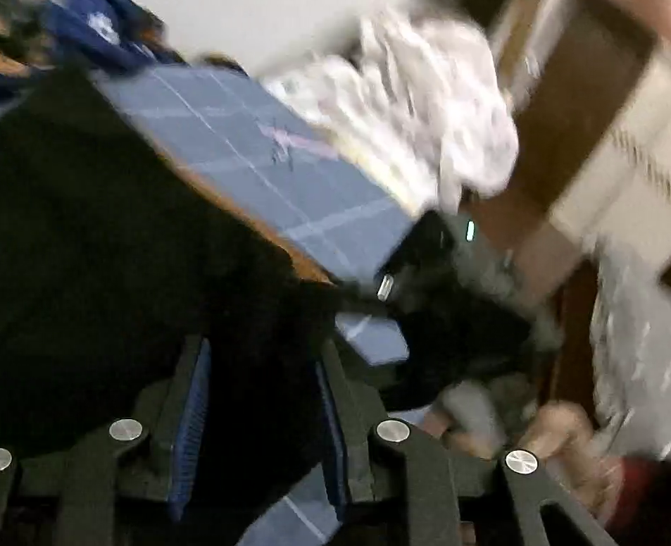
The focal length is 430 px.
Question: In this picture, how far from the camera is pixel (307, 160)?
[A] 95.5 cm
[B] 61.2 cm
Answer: B

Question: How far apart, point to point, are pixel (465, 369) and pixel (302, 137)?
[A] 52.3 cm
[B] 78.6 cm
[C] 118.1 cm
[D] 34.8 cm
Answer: A

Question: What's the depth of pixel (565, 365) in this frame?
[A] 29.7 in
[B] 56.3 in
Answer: B

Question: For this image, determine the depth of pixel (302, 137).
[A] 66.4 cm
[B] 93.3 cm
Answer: A

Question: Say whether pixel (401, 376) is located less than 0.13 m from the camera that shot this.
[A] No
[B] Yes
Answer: A

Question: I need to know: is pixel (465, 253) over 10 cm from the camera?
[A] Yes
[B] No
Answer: A

